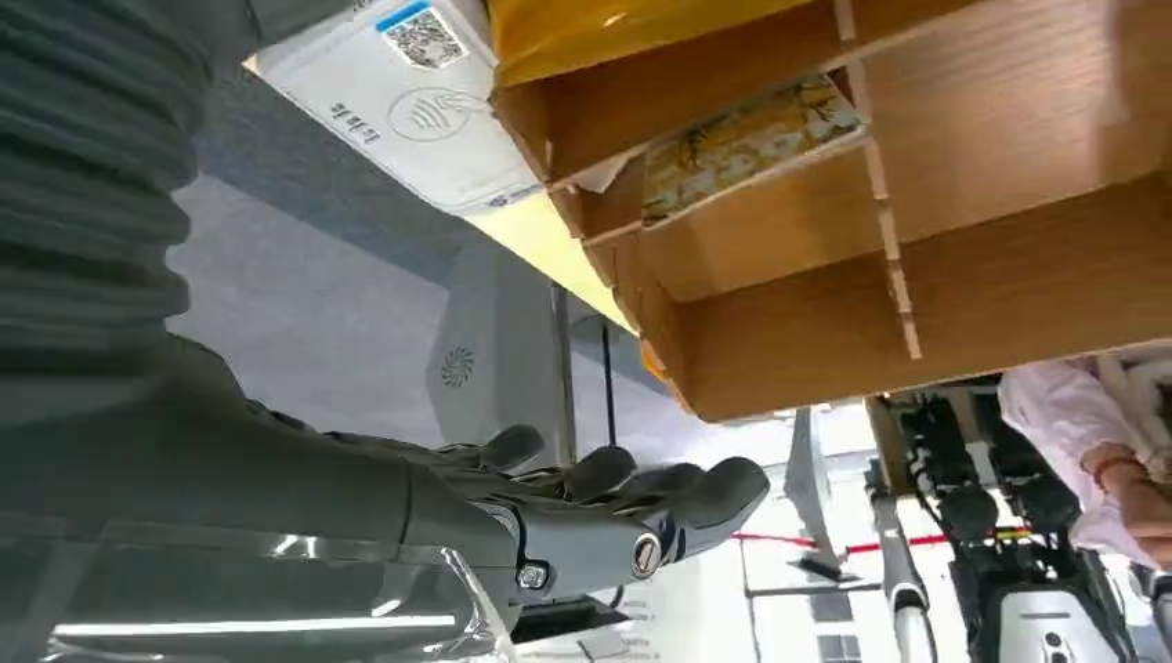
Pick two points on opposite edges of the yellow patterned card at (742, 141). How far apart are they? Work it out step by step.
Physical size ≈ 5.4 cm
Endpoints: (643, 188), (843, 95)
Size in pixels = √((843 − 643)² + (188 − 95)²) = 221 px
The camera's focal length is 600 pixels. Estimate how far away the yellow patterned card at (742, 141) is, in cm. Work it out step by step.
Depth = focal length × physical size / size in pixels = 600 × 5.4 / 221 = 14.7 cm
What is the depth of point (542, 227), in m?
0.364
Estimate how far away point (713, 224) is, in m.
0.259
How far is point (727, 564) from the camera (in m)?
5.311
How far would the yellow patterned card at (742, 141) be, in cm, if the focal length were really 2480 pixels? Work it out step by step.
Depth = focal length × physical size / size in pixels = 2480 × 5.4 / 221 = 60.6 cm
